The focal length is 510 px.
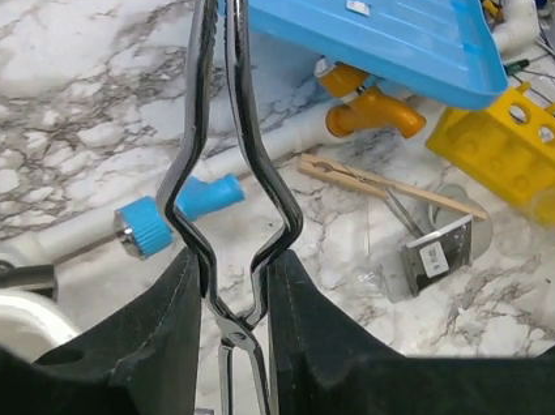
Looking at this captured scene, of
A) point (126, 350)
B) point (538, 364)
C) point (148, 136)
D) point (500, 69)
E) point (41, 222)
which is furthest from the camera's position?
point (148, 136)

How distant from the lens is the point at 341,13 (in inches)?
15.41

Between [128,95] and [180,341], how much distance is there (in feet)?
1.388

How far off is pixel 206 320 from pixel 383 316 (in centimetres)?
16.0

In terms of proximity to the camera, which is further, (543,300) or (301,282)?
(543,300)

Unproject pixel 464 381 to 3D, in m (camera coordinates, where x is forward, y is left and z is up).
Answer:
(0.033, -0.012, -0.011)

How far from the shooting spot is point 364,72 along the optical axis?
1.204 ft

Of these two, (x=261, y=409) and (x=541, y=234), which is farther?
(x=541, y=234)

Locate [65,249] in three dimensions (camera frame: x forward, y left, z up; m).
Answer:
(0.406, 0.170, -0.034)

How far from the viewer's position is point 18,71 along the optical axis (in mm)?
458

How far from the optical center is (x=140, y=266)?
435mm

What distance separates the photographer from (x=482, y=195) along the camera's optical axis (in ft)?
1.727

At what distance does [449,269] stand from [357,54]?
221mm

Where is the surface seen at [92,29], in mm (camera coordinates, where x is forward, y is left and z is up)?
(484, 179, 172)

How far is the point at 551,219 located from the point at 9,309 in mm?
486

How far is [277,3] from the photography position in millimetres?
369

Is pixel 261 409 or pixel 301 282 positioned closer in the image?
pixel 301 282

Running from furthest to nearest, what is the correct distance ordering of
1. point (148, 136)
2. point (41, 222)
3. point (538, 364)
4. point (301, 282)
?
point (148, 136) → point (41, 222) → point (301, 282) → point (538, 364)

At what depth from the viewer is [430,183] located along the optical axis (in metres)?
0.517

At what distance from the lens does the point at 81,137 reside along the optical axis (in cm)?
45.5

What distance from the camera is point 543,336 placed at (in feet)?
1.635

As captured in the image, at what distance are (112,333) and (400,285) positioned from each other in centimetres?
41.5

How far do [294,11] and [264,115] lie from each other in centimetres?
14.2
